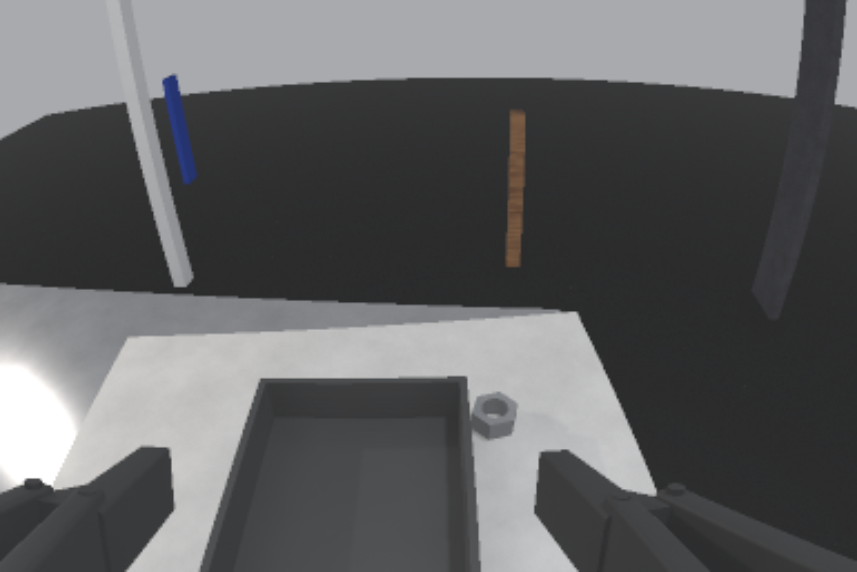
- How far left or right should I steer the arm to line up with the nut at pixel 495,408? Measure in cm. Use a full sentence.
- Laterally, the nut at pixel 495,408 lies away from the gripper tips by 10.9 cm to the right.
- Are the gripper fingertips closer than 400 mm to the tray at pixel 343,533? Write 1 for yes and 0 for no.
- 1
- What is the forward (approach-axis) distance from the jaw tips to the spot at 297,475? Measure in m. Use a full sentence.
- The forward distance from the fingertips along the gripper's pointing direction to the spot at 297,475 is 0.230 m.
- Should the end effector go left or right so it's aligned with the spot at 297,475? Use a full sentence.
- The side of the gripper that the spot at 297,475 is on is the left.
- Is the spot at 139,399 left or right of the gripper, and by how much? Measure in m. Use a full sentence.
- The horizontal offset in the image from the tool tip to the spot at 139,399 is 0.196 m to the left.
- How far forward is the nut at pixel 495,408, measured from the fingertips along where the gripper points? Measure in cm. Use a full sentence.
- The approach-axis offset between the TCP and the nut at pixel 495,408 is 26.4 cm.
